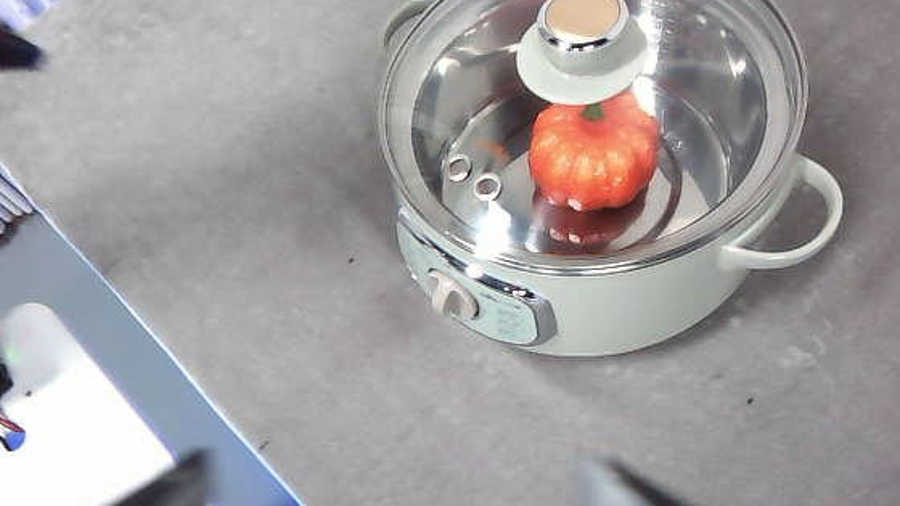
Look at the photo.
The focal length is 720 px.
Relative to the gripper, the pot at (601,289) is on the right.
Considering only the image's vertical axis, the way the orange pumpkin lies from the pot at (601,289) is up.
In the image, the sideways direction toward the orange pumpkin for the gripper is right.
